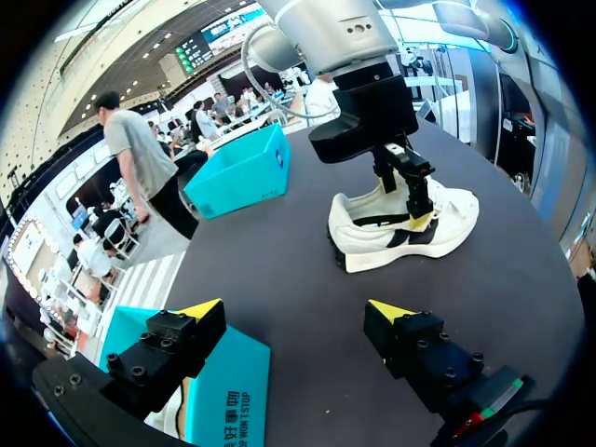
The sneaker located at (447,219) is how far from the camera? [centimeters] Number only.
23.8
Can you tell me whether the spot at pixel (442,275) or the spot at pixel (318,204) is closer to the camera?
spot at pixel (442,275)
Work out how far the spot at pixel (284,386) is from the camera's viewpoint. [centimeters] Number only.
21.2
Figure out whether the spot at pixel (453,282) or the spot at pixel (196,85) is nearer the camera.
spot at pixel (453,282)
